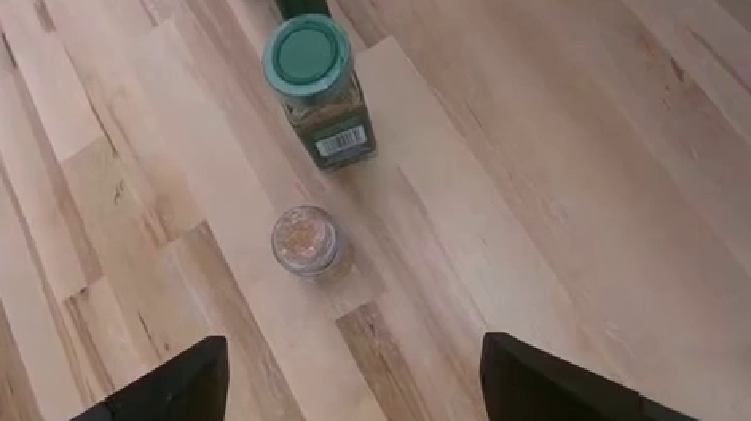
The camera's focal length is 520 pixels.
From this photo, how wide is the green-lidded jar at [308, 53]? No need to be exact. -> 41 mm
